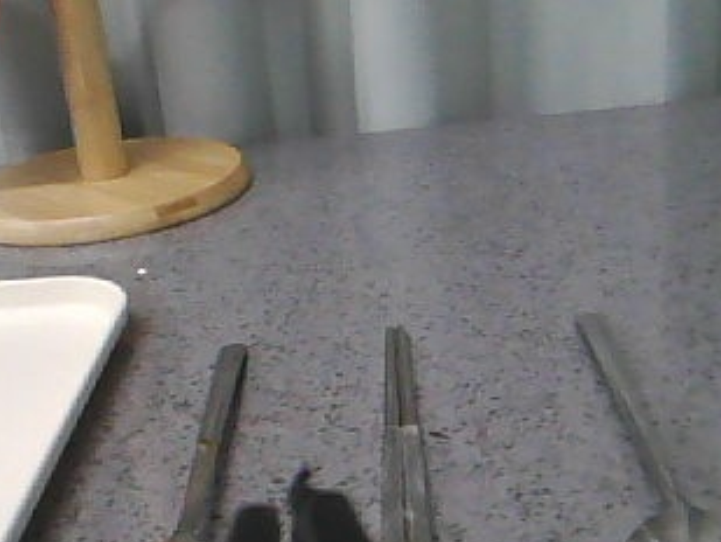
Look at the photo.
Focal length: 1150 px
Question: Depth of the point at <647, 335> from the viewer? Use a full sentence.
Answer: The point at <647, 335> lies at roughly 0.391 m from the camera.

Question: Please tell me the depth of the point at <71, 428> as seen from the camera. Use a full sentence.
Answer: In camera coordinates, the point at <71, 428> has a depth of 0.339 m.

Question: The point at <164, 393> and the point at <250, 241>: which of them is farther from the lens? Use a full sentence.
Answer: From the camera's viewpoint, the farther of the point at <164, 393> and the point at <250, 241> is the point at <250, 241>.

